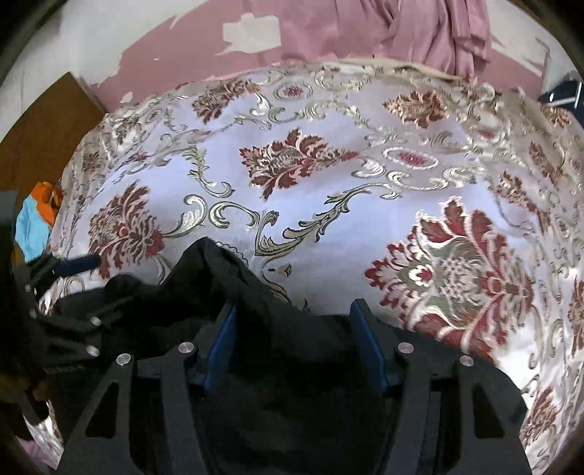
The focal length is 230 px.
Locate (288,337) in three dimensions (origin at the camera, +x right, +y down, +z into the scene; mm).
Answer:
(-3, 54, 129)

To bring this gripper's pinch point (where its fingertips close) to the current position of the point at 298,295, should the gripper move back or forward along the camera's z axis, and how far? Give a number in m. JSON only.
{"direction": "forward", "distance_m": 0.064}

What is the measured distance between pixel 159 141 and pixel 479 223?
1.908 ft

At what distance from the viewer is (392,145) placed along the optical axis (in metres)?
0.287

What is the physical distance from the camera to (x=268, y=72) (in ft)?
1.355

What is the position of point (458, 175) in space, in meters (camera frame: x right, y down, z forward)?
(0.194, -0.083, 0.201)

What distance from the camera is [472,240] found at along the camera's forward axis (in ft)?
0.480

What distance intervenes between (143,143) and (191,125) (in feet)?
0.545

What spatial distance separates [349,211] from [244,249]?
0.131 meters

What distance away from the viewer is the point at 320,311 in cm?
17.7

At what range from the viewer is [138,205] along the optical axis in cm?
26.3

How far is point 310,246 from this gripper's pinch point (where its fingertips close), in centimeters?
8.8

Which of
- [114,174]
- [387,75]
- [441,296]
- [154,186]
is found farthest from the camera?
[387,75]

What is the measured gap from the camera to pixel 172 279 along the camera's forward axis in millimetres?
162

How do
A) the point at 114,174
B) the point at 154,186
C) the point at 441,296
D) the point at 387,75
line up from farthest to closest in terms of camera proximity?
the point at 387,75
the point at 114,174
the point at 154,186
the point at 441,296

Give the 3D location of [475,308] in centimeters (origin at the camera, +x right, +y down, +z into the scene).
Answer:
(14.1, 4.8, 12.7)

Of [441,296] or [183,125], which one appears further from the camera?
[183,125]

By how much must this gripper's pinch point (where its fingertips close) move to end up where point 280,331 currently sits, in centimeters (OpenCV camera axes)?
(-0.9, 1.5, 0.0)

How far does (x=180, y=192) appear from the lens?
271 millimetres

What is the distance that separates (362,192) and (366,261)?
7.6 cm

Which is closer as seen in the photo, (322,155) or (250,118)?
(322,155)

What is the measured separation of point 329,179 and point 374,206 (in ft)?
0.252

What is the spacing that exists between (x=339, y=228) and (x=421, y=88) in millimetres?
465

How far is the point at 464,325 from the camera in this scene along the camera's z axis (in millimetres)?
126

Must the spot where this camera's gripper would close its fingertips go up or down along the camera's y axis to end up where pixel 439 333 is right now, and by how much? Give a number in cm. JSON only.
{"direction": "down", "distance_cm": 2.6}

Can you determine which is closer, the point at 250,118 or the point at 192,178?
the point at 192,178

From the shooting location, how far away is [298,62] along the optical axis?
552 mm
